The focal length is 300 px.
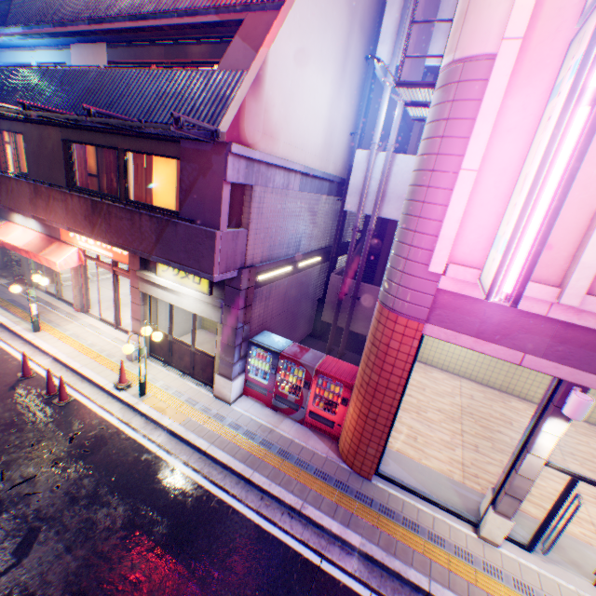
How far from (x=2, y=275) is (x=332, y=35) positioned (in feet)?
61.8

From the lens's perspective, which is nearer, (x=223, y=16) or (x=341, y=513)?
(x=341, y=513)

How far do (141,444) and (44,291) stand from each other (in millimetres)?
11415

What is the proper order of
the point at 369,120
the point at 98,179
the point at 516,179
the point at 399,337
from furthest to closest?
the point at 369,120
the point at 98,179
the point at 399,337
the point at 516,179

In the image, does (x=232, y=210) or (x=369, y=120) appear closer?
(x=232, y=210)

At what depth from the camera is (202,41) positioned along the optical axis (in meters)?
9.31

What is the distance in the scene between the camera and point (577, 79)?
10.3 feet

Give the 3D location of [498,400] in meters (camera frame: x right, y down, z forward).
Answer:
(8.07, 4.14, 11.98)

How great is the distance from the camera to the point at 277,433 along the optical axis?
8.57 m

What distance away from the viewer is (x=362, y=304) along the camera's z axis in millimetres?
11828

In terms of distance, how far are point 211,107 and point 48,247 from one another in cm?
945

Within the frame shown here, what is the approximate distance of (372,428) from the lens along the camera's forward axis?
23.7ft

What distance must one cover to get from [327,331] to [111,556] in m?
11.4

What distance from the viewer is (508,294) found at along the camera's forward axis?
3820 mm

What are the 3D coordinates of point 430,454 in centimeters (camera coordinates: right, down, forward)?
(390, 462, 877)

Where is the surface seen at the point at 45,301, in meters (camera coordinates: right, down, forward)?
(-11.47, 0.15, 13.52)

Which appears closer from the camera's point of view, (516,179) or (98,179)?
(516,179)

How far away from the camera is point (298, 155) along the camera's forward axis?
891 cm

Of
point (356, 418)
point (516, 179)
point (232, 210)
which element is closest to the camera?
point (516, 179)

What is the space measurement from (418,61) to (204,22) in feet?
18.6

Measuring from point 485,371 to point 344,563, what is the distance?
1001 centimetres

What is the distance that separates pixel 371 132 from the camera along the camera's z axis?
14234 millimetres

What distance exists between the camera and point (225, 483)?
23.4 feet
